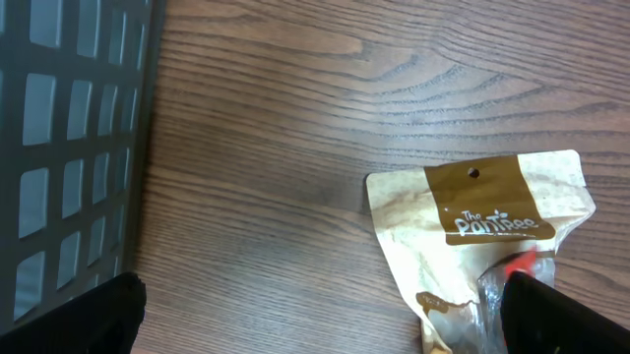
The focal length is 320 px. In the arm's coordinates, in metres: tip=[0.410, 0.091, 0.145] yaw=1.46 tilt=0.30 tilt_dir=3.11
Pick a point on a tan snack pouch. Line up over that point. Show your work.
Tan snack pouch: pixel (465, 212)
Where the gripper would land: (319, 191)
Offset right in the image ≈ 0.104 m
Offset up in the image ≈ -0.010 m
Image right, in the arm's axes = (cos(yaw), sin(yaw)) = (cos(1.46), sin(1.46)) = (0.111, 0.994)
Image up, in the arm's axes = (-sin(yaw), cos(yaw)) = (-0.994, 0.111)
Move = offset right · image right + offset up · image up = 0.104 · (0.111, 0.994) + (-0.010) · (-0.994, 0.111) = (0.021, 0.102) m
New position = tip + move = (0.410, 0.091) + (0.021, 0.102) = (0.431, 0.193) m
Distance to move = √(0.021² + 0.102²) = 0.104 m
Lined up before moving (within 0.02 m)? 0.104 ≥ 0.02, so no
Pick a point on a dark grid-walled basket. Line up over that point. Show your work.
Dark grid-walled basket: pixel (80, 63)
Where the gripper would land: (319, 191)
Offset right in the image ≈ -0.105 m
Offset up in the image ≈ 0.076 m
Image right, in the arm's axes = (cos(yaw), sin(yaw)) = (cos(1.46), sin(1.46)) = (0.111, 0.994)
Image up, in the arm's axes = (-sin(yaw), cos(yaw)) = (-0.994, 0.111)
Move = offset right · image right + offset up · image up = -0.105 · (0.111, 0.994) + 0.076 · (-0.994, 0.111) = (-0.087, -0.096) m
New position = tip + move = (0.410, 0.091) + (-0.087, -0.096) = (0.323, -0.005) m
Distance to move = √((-0.087)² + (-0.096)²) = 0.130 m
Lined up before moving (within 0.02 m)? 0.130 ≥ 0.02, so no
